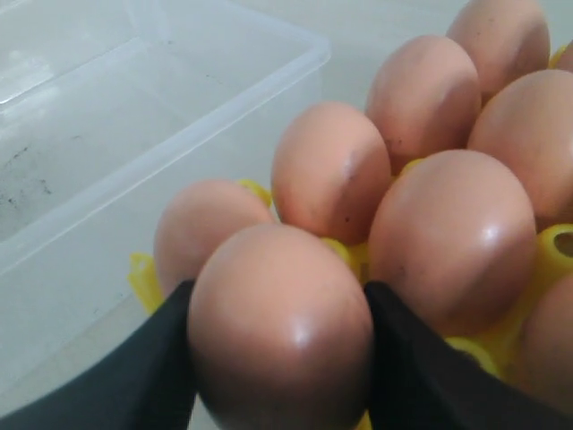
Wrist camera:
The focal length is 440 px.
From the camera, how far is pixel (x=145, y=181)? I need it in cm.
16.8 centimeters

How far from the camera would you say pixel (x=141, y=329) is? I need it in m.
0.092 meters

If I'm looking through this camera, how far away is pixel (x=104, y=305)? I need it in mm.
189 millimeters

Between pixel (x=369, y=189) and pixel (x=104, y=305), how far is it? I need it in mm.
123 millimeters

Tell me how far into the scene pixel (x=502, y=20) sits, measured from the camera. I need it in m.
0.183 meters

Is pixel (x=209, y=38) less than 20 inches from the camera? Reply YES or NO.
YES

